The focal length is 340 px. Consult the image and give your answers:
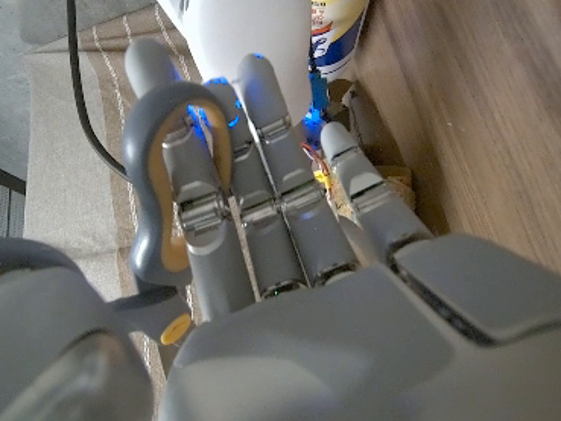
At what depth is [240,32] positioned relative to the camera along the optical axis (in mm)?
177

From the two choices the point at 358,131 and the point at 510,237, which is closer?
the point at 510,237

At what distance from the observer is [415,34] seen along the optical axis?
0.323 m

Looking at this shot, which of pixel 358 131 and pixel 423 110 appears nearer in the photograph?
pixel 423 110

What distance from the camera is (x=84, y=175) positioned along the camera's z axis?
0.866 meters

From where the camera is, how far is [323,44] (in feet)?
1.308

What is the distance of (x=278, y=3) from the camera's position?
176mm

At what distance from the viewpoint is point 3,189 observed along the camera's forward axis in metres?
1.612

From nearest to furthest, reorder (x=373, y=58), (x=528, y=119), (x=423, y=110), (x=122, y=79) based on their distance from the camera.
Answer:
(x=528, y=119), (x=423, y=110), (x=373, y=58), (x=122, y=79)

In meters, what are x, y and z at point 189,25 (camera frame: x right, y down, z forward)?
(-0.049, -0.090, 0.173)

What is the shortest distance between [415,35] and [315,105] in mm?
130

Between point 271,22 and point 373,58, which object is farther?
point 373,58

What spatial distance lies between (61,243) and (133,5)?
71.0 centimetres

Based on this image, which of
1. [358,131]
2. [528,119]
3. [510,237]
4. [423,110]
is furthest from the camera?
[358,131]

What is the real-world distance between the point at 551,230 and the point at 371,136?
304 mm

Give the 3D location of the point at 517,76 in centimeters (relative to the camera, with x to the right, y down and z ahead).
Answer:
(13.7, -7.2, 21.8)

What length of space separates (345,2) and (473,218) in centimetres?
22.0

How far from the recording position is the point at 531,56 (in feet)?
0.673

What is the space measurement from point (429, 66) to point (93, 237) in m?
0.808

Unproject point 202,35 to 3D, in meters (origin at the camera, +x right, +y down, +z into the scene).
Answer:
(-0.041, -0.084, 0.172)

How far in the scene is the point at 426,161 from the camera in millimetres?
353

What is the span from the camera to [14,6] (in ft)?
2.964

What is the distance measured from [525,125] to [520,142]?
10 mm
